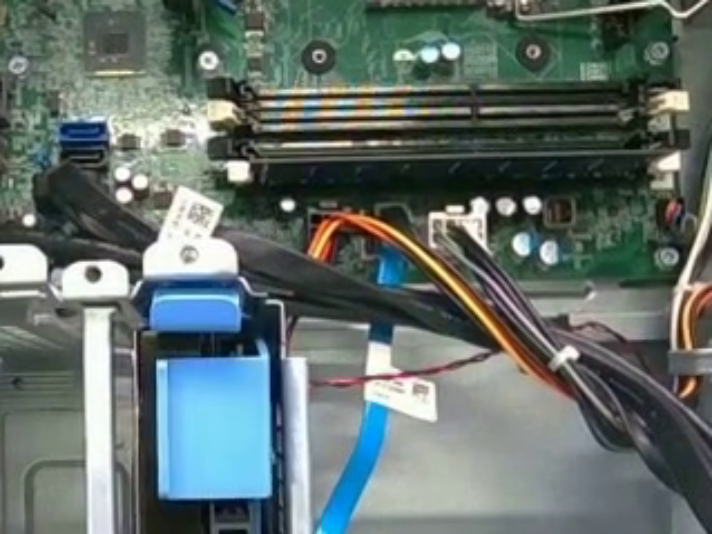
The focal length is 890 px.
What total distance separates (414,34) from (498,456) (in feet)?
0.50

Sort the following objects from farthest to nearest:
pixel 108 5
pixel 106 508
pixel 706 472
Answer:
pixel 108 5 > pixel 706 472 > pixel 106 508

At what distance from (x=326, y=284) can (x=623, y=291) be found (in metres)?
0.14

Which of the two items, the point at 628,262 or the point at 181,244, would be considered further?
the point at 628,262

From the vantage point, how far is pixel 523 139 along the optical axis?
1.060ft

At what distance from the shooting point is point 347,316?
260 millimetres

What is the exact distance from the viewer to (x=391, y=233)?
0.27 m

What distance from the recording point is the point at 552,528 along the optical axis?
32.8 centimetres

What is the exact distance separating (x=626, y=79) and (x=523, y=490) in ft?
0.49

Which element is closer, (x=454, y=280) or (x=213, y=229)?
(x=213, y=229)

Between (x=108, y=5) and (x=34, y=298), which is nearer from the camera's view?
(x=34, y=298)

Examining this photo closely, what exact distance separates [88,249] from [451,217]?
0.12 metres

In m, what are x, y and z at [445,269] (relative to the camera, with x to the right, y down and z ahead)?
(0.025, 0.001, 0.265)

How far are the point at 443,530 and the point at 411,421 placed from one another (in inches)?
1.62

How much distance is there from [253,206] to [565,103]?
4.36 inches

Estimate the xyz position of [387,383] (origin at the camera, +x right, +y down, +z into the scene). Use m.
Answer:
(0.009, 0.034, 0.263)

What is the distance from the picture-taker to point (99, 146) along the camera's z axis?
0.988ft

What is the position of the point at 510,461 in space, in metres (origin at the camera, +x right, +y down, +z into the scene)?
(0.056, 0.071, 0.330)

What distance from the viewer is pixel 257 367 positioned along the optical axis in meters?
0.16

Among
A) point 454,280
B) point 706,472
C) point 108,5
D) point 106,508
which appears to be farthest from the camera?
point 108,5

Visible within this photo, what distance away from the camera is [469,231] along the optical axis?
29.4cm

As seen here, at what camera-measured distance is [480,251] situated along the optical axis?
0.28 metres

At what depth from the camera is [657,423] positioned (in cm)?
25.0
